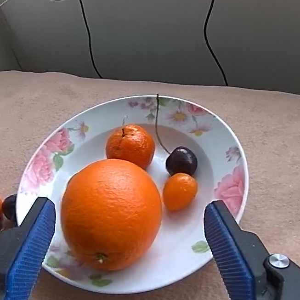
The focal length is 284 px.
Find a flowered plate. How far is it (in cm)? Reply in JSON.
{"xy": [235, 163], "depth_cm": 19.3}
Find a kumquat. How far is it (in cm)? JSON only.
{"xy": [179, 191], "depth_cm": 19.3}
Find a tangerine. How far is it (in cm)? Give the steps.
Position in the image: (129, 145)
Opposite edges: (108, 137), (154, 151)
Size in pixels = sqrt((154 - 108)**2 + (151 - 137)**2) = 48 px
True size ~ 3.9 cm
Distance = focal length * true size / size in pixels = 284 * 3.9 / 48 = 23.1 cm
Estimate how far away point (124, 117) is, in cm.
26.7
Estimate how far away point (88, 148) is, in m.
0.26
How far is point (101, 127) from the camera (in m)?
0.27
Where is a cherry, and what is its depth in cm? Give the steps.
Position in the image: (181, 160)
Opposite edges: (166, 160), (197, 161)
Size in pixels = sqrt((197 - 166)**2 + (161 - 160)**2) = 31 px
True size ~ 2.5 cm
Distance = focal length * true size / size in pixels = 284 * 2.5 / 31 = 22.9 cm
